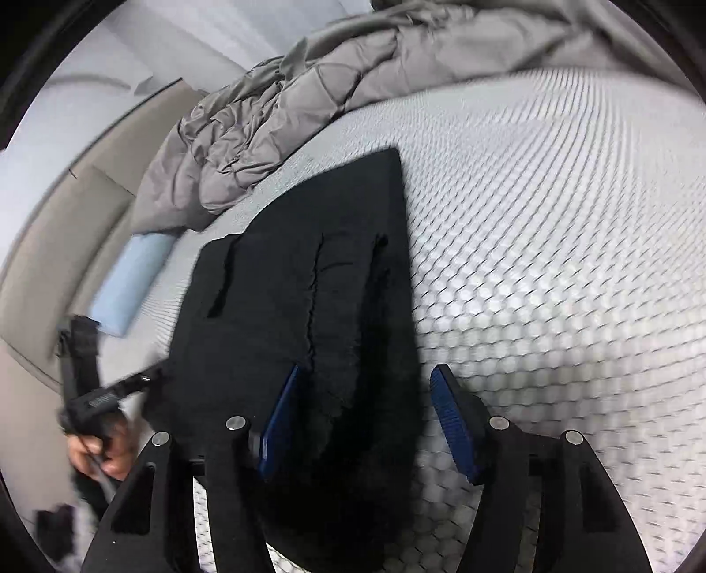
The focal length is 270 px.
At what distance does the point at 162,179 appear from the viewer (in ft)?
2.204

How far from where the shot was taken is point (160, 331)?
16.31 inches

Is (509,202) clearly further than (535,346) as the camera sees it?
Yes

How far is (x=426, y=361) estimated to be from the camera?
137 millimetres

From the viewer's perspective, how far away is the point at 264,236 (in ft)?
0.754

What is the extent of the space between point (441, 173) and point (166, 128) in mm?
1976

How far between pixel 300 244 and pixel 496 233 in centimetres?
13.7

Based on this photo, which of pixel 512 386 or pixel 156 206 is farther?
pixel 156 206

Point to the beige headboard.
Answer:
(48,211)

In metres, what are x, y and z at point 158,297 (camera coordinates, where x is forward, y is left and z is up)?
(0.561, 0.522, 0.017)

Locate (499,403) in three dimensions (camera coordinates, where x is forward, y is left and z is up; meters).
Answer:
(0.105, -0.060, -0.044)

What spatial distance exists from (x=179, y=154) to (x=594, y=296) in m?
1.049

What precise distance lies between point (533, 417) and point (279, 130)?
639 millimetres

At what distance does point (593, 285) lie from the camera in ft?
0.337

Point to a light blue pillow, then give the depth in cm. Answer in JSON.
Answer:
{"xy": [128, 282], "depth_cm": 63.1}

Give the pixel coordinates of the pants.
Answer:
(287, 308)

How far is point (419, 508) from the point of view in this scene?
3.81 inches

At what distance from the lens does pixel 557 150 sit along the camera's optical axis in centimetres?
15.6

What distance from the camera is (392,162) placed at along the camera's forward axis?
0.744 ft

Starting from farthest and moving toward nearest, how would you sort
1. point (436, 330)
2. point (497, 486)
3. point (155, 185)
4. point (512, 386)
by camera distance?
point (155, 185), point (436, 330), point (512, 386), point (497, 486)
